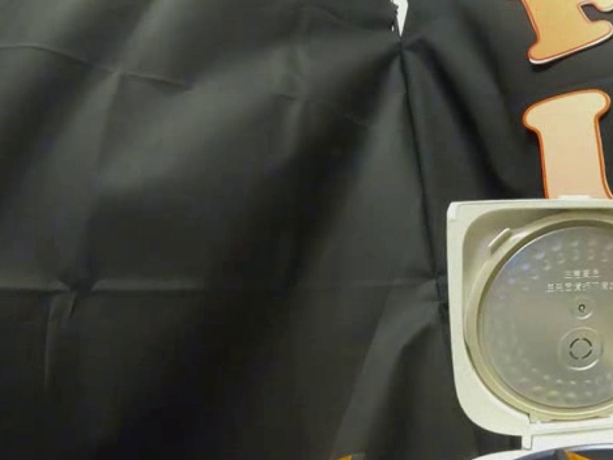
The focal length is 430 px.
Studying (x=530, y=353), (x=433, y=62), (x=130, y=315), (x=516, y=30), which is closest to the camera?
(x=530, y=353)

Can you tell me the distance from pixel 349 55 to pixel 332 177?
16.02 inches

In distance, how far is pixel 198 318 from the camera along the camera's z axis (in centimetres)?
61.7

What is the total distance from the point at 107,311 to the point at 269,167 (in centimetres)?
38.6

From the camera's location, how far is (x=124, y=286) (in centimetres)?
56.5

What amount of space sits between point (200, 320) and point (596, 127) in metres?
0.731

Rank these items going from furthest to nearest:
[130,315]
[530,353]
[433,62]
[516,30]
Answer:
[433,62] > [516,30] > [130,315] > [530,353]

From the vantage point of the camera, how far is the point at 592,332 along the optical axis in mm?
301

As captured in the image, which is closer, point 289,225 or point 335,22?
point 289,225

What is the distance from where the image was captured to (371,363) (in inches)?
29.58

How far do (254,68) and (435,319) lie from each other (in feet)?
2.254

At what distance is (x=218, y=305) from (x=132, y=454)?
0.298 meters

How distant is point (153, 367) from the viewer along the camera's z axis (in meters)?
0.561

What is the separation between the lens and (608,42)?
54.8 cm

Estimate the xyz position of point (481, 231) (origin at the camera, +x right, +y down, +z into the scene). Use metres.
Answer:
(0.151, 0.000, 0.341)

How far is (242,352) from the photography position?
649 mm

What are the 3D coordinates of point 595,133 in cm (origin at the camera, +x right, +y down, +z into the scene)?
(46.2, -20.2, 56.2)

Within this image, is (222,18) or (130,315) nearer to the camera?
(130,315)

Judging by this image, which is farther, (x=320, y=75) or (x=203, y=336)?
(x=320, y=75)

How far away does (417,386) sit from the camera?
2.412 feet

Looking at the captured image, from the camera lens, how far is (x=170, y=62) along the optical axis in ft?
2.256

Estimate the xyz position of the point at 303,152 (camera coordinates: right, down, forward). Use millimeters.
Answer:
(-11, -169, 802)

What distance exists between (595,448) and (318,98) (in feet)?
2.775
